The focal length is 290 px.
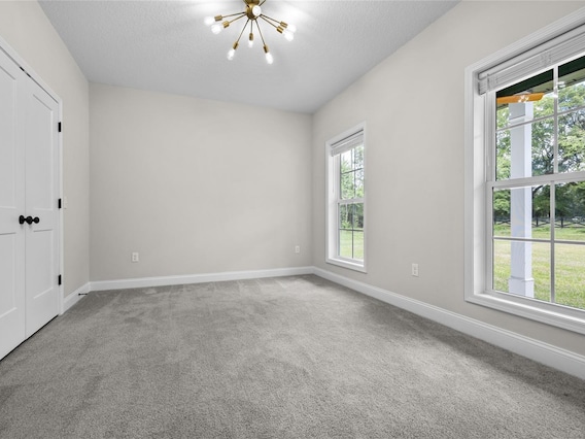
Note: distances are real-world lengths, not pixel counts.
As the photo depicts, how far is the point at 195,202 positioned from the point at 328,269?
7.40ft

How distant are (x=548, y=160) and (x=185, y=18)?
307 centimetres

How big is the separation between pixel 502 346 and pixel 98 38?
174 inches

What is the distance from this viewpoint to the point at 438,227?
2.65 meters

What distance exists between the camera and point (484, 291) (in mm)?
2335

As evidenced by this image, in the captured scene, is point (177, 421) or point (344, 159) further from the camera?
point (344, 159)

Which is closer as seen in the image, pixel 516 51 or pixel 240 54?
pixel 516 51

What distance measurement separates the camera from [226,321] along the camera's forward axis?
2594mm

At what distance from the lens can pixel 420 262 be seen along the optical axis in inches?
111

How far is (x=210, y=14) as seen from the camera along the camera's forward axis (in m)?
2.50

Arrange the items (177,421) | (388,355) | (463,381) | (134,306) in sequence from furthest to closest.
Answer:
(134,306) > (388,355) > (463,381) > (177,421)

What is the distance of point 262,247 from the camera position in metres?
4.59

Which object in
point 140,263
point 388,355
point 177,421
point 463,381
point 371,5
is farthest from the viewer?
point 140,263

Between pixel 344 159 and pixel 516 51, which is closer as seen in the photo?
pixel 516 51

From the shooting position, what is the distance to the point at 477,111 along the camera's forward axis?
2345 millimetres

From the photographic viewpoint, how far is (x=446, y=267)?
256 centimetres

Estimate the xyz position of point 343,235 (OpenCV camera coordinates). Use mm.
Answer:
(762, 241, 4364)

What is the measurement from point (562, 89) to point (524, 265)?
1.25 m

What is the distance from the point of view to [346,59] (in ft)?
10.7

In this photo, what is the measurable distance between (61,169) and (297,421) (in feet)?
10.1

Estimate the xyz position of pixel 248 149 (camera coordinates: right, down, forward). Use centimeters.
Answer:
(-70, -110, 452)

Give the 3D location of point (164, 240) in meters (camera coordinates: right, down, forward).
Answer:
(-1.84, 0.30, 4.02)

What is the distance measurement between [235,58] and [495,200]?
115 inches
